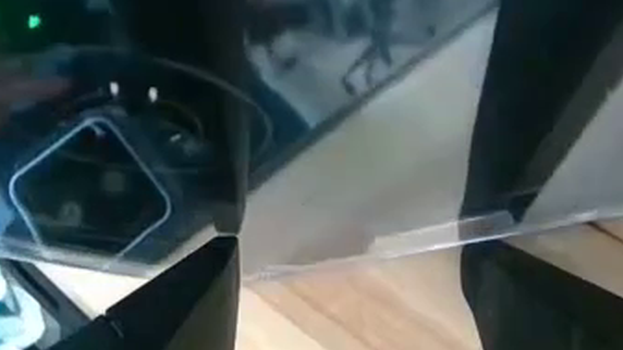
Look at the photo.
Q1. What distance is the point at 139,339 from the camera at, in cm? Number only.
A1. 7

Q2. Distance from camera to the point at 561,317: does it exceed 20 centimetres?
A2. no

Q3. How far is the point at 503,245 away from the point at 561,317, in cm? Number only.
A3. 2

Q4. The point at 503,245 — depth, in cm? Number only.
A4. 10

